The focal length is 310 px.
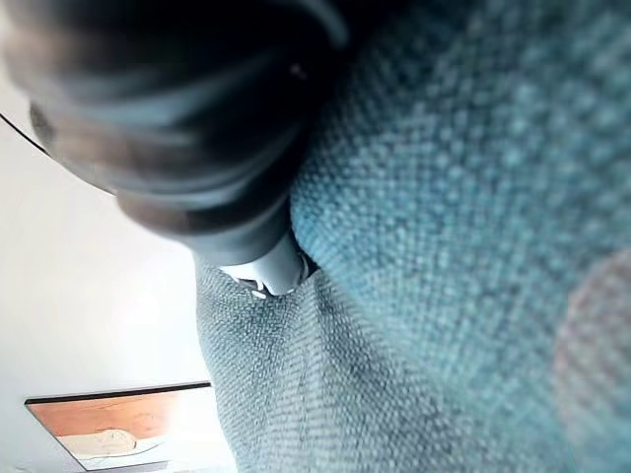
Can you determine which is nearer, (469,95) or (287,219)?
(469,95)

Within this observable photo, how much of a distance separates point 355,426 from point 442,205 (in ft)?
0.23

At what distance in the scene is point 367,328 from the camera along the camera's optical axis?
0.08 m

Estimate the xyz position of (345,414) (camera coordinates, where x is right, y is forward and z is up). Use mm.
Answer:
(13, 90, -47)

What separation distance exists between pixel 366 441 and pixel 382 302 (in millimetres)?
47

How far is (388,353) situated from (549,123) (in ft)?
0.18

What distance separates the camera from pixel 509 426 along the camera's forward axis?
5.5 cm

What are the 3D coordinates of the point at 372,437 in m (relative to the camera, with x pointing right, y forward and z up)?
(0.019, 0.083, -0.049)

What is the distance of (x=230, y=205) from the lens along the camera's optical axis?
6.4cm

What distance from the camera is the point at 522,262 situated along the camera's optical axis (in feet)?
0.15

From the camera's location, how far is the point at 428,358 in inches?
2.43

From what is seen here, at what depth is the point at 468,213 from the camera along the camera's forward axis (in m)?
0.05

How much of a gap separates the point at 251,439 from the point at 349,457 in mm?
40

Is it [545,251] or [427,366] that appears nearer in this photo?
[545,251]

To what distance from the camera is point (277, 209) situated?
0.07m

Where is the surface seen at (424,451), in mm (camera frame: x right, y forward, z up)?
(28, 70, -45)

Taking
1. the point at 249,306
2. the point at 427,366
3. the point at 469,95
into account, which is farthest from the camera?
the point at 249,306

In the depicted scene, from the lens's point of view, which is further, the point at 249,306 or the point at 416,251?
the point at 249,306

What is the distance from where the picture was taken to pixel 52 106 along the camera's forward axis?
4.9 cm

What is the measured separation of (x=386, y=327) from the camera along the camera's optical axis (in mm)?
68

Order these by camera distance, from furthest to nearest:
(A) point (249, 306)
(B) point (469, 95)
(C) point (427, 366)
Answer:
(A) point (249, 306)
(C) point (427, 366)
(B) point (469, 95)

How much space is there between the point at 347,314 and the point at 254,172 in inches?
1.89

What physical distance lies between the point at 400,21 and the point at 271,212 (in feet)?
0.14
